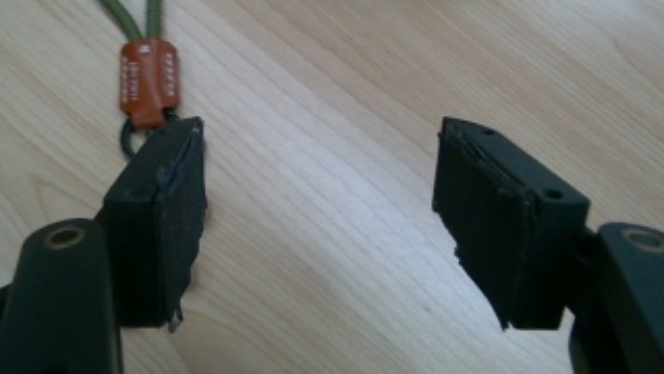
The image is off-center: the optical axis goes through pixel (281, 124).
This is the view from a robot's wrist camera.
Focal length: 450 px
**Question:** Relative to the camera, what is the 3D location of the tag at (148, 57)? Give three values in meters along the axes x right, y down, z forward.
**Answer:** (-0.058, -0.029, 0.198)

